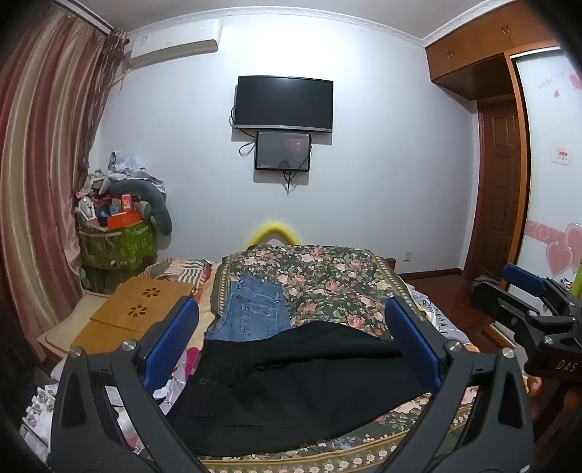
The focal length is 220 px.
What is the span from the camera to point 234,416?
0.248m

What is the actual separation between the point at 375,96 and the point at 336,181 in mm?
856

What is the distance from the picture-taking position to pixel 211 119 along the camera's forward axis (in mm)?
1491

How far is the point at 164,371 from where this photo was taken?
0.232 feet

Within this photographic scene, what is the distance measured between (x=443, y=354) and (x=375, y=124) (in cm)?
194.7

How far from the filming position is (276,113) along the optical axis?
1473 mm

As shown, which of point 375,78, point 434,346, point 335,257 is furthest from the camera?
point 375,78

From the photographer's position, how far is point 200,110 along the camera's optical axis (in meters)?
1.455

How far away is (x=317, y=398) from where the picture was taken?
27.8 cm

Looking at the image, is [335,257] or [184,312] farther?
[335,257]

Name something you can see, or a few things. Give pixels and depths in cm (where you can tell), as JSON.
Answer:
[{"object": "floral blanket", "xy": [327, 283], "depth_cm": 84.3}, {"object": "TV", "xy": [284, 103], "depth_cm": 145.6}, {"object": "curtain", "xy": [40, 182]}, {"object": "wardrobe", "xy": [509, 174]}, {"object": "wooden lap tray", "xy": [138, 309], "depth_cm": 63.8}]

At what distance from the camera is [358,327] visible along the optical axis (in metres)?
0.563

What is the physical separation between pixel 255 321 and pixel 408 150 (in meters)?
1.865

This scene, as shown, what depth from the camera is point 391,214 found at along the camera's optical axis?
185.5 centimetres

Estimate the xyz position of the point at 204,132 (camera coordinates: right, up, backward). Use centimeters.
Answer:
(-67.5, 79.0, -151.3)

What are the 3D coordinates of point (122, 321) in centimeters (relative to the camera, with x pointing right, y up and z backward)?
(-57.1, -29.2, -55.3)

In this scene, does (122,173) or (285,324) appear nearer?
(285,324)

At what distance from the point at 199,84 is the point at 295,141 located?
3.071ft
